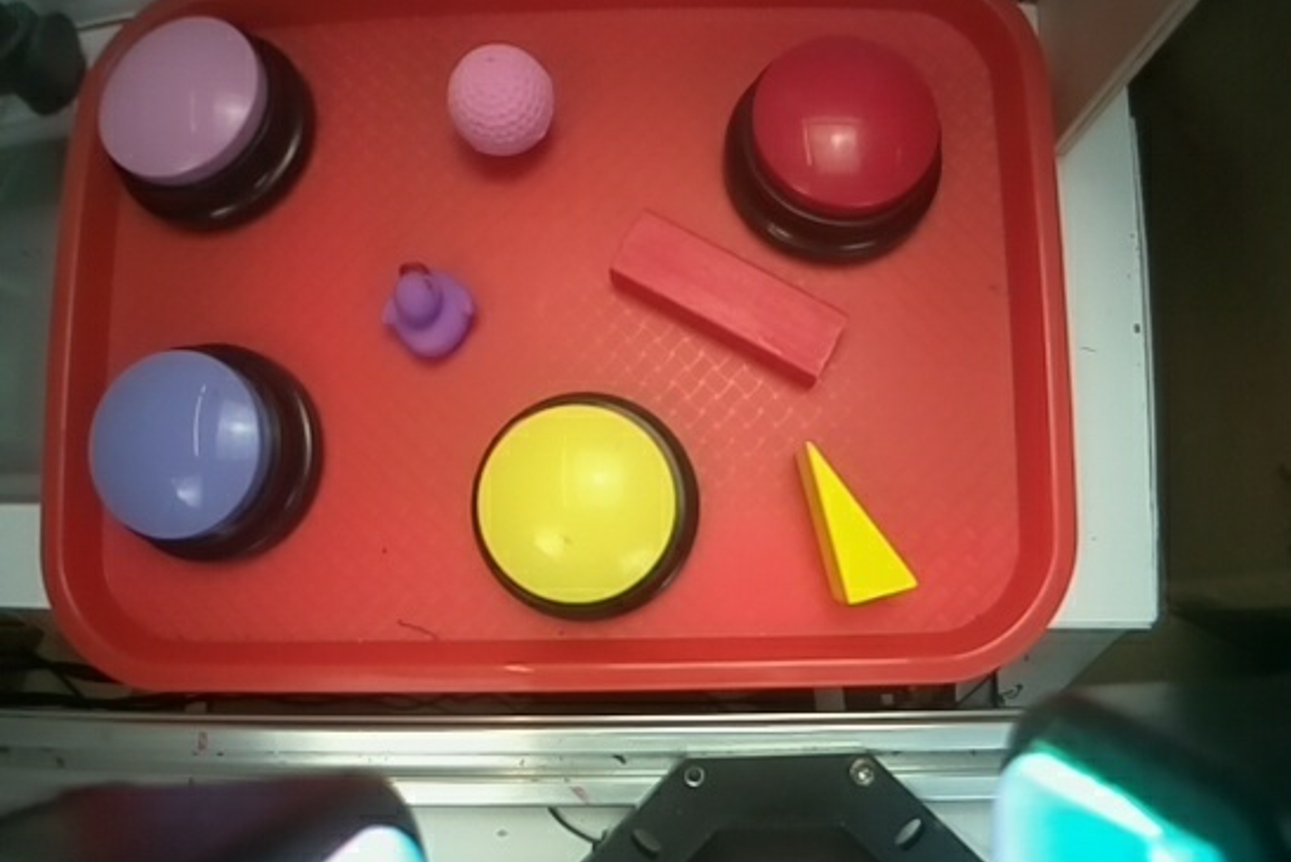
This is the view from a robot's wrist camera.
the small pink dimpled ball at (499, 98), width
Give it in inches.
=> approx. 1.5 inches
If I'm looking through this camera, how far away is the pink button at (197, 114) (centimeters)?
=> approx. 27.7 centimeters
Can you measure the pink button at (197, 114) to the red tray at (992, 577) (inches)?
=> approx. 14.0 inches
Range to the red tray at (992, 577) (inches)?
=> approx. 12.1 inches
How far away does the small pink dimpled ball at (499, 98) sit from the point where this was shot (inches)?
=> approx. 10.9 inches
